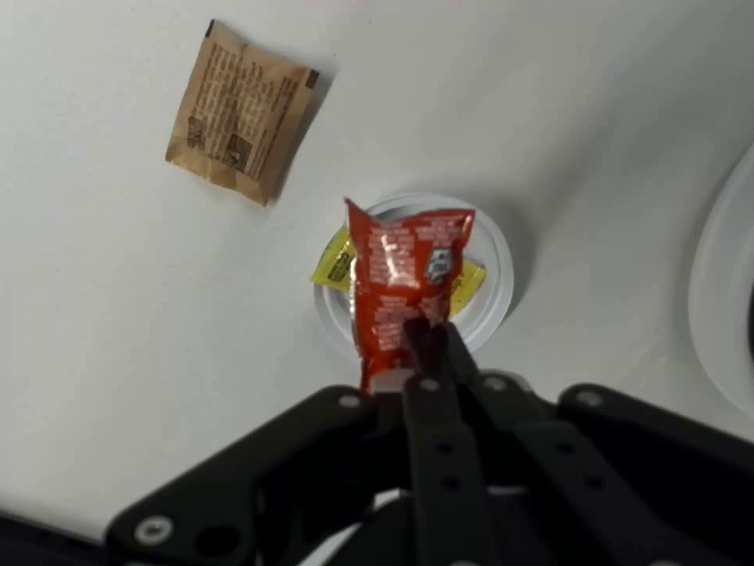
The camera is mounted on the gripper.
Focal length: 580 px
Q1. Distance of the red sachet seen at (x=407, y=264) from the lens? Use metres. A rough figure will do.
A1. 0.15 metres

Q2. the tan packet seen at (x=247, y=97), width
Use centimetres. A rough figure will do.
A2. 5 centimetres

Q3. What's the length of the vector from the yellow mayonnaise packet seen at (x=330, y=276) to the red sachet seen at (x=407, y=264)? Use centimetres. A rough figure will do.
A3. 12 centimetres

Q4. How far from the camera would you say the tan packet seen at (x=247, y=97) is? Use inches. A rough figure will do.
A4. 9 inches

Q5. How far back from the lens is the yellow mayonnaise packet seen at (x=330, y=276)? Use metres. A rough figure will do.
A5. 0.26 metres

